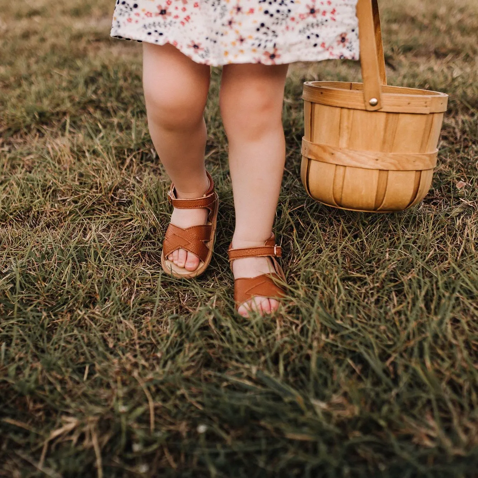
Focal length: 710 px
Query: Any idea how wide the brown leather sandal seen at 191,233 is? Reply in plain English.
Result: My estimate is 6.3 cm.
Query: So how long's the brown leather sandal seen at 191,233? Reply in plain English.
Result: It comes to about 14.0 cm.
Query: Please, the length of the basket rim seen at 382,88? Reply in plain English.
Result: It's about 18.8 cm long.
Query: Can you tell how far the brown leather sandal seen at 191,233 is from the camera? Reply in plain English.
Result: Its depth is about 93.4 cm.
